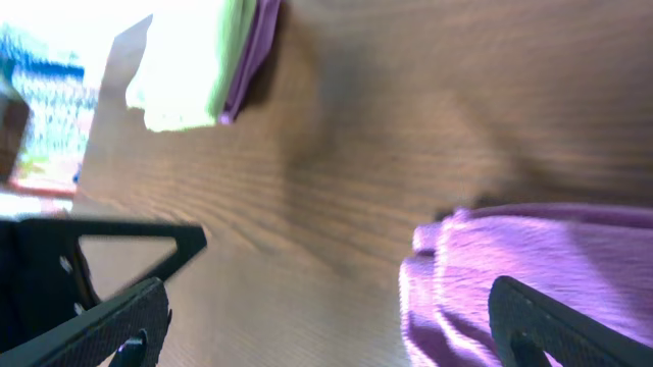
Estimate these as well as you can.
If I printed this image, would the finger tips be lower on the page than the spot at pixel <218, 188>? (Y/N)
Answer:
Y.
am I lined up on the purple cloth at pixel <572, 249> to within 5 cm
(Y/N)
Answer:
N
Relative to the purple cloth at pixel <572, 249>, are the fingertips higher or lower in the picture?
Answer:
The fingertips are lower in the picture.
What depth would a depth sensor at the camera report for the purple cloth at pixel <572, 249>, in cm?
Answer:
It's roughly 12.3 cm from the lens.
